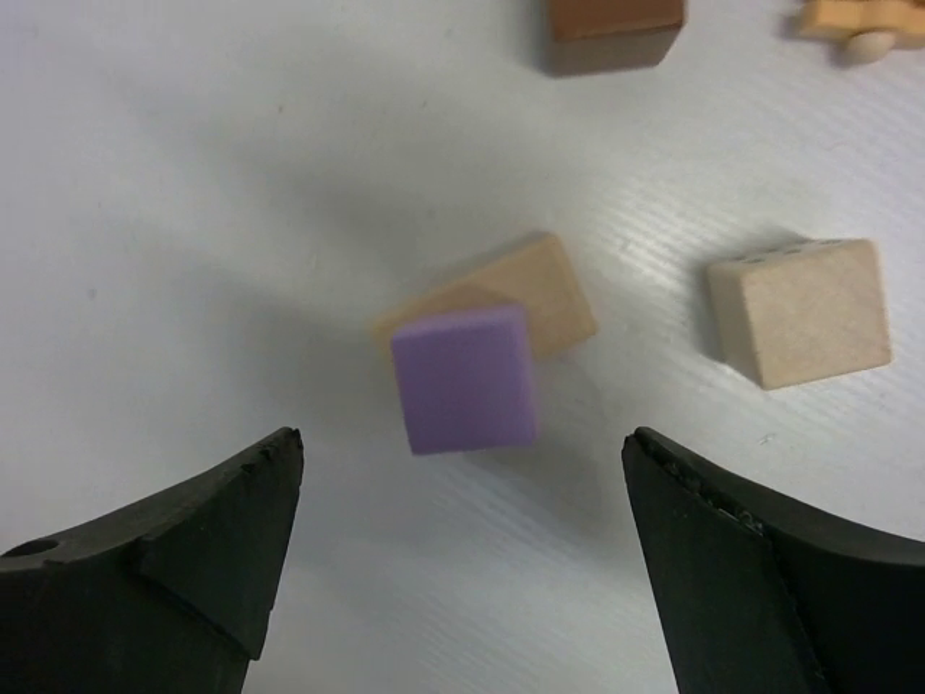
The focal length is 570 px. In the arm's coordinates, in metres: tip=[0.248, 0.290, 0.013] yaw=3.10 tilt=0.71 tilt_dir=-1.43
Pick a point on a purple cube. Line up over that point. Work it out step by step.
Purple cube: at (466, 379)
Spot straight below the gripper: (462, 440)
Error right in the picture ≈ 0.004 m
Error up in the picture ≈ 0.019 m
Picture right, in the arm's axes = (cos(yaw), sin(yaw)) = (cos(3.10), sin(3.10)) = (-0.999, 0.042)
Picture up, in the arm's axes = (-sin(yaw), cos(yaw)) = (-0.042, -0.999)
Move = error right × picture right + error up × picture up = 0.004 × (-0.999, 0.042) + 0.019 × (-0.042, -0.999) = (-0.005, -0.019) m
Goal = tip + move = (0.248, 0.290) + (-0.005, -0.019) = (0.243, 0.271) m
Distance to move = √((-0.005)² + (-0.019)²) = 0.01965 m
Lined up before moving (within 0.02 m)? 0.01965 < 0.02, so yes
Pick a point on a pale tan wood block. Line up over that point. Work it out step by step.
Pale tan wood block: at (557, 286)
Spot straight below the gripper: (462, 440)
Error right in the picture ≈ 0.024 m
Error up in the picture ≈ 0.039 m
Picture right, in the arm's axes = (cos(yaw), sin(yaw)) = (cos(3.10), sin(3.10)) = (-0.999, 0.042)
Picture up, in the arm's axes = (-sin(yaw), cos(yaw)) = (-0.042, -0.999)
Move = error right × picture right + error up × picture up = 0.024 × (-0.999, 0.042) + 0.039 × (-0.042, -0.999) = (-0.026, -0.038) m
Goal = tip + move = (0.248, 0.290) + (-0.026, -0.038) = (0.222, 0.252) m
Distance to move = √((-0.026)² + (-0.038)²) = 0.046 m
Lined up before moving (within 0.02 m)? 0.046 ≥ 0.02, so no
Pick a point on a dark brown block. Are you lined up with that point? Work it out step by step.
Dark brown block: at (613, 29)
Spot straight below the gripper: (462, 440)
Error right in the picture ≈ 0.036 m
Error up in the picture ≈ 0.096 m
Picture right, in the arm's axes = (cos(yaw), sin(yaw)) = (cos(3.10), sin(3.10)) = (-0.999, 0.042)
Picture up, in the arm's axes = (-sin(yaw), cos(yaw)) = (-0.042, -0.999)
Move = error right × picture right + error up × picture up = 0.036 × (-0.999, 0.042) + 0.096 × (-0.042, -0.999) = (-0.040, -0.094) m
Goal = tip + move = (0.248, 0.290) + (-0.040, -0.094) = (0.208, 0.196) m
Distance to move = √((-0.040)² + (-0.094)²) = 0.102 m
Lined up (within 0.02 m)? 0.102 ≥ 0.02, so no
